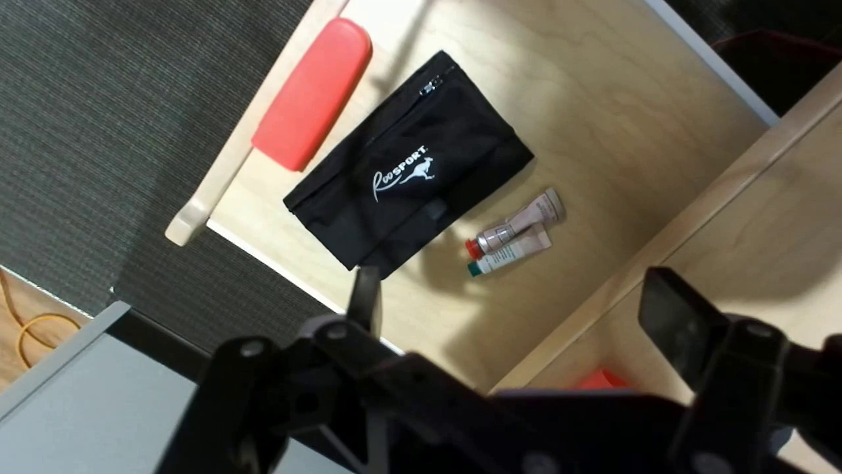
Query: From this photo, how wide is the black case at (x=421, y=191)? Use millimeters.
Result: approx. 104 millimeters
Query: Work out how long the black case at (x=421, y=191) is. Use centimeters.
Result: approx. 16.7 centimeters
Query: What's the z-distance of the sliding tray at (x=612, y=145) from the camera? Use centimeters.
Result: approx. 35.6 centimeters
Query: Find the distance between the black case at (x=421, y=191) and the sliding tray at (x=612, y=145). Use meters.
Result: approx. 0.145 meters
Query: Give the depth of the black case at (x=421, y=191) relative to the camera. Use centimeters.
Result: approx. 37.1 centimeters
